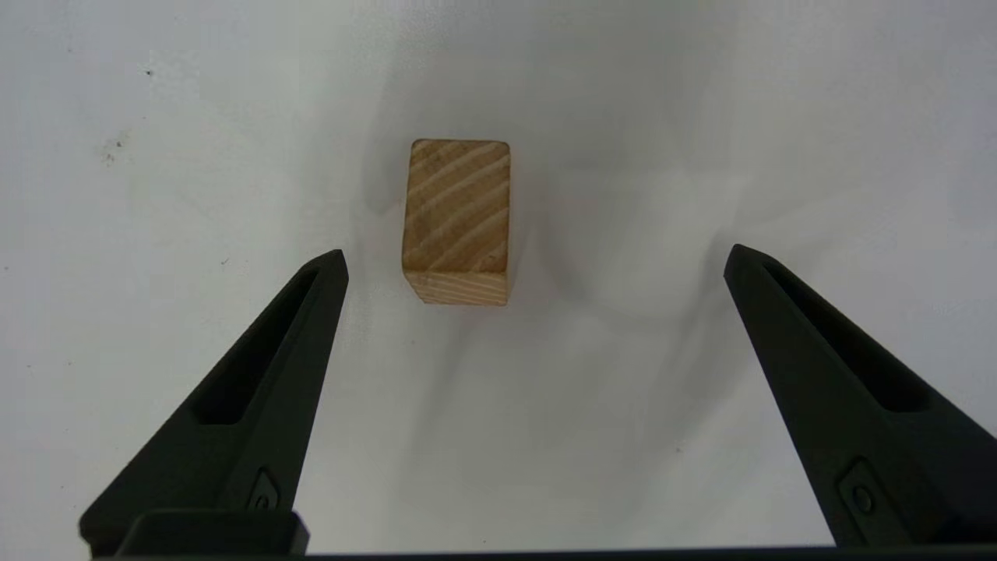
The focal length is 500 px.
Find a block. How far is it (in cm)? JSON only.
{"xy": [455, 240], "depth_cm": 12.1}
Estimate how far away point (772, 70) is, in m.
0.118
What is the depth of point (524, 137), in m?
0.128
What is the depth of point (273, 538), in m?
0.058
